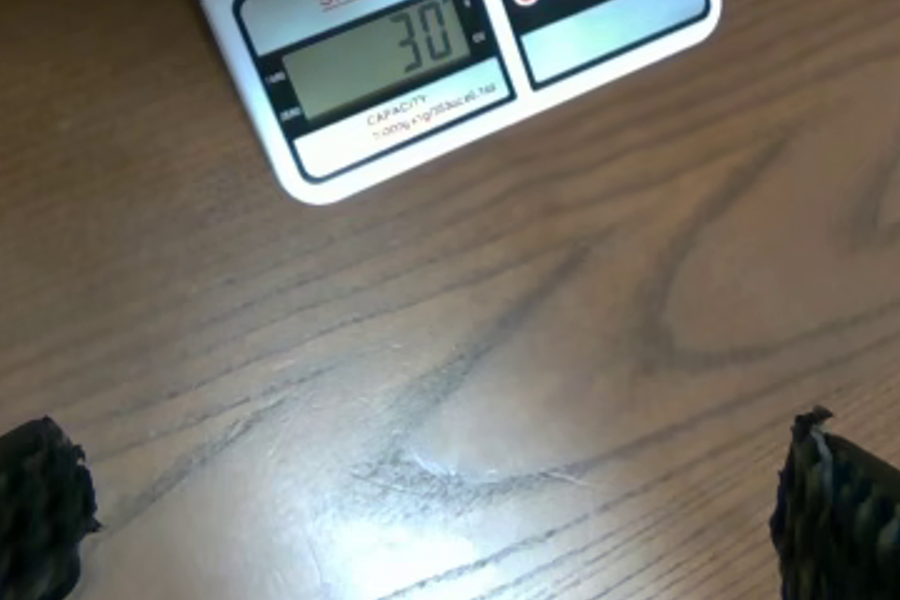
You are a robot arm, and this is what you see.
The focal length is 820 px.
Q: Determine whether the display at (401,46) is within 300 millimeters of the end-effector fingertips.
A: yes
